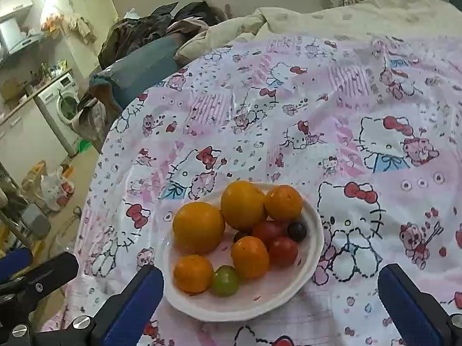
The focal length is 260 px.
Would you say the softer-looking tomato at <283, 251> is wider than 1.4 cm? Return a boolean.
true
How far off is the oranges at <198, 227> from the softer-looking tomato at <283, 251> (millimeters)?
roughly 100 mm
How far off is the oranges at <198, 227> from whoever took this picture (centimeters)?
Roughly 28.9 cm.
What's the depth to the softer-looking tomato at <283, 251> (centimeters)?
The camera is 26.5 cm from the softer-looking tomato at <283, 251>.
